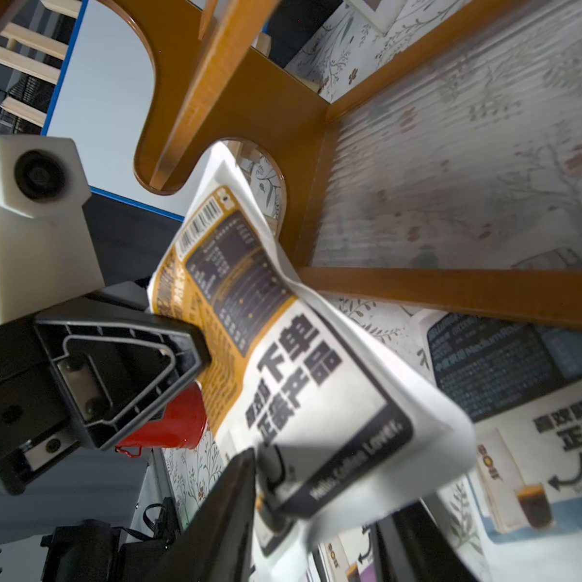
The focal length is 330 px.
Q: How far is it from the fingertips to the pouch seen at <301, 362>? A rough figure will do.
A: 0.04 m from the fingertips.
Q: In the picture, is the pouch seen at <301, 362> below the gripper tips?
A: No.
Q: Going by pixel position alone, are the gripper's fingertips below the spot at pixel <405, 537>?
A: No.
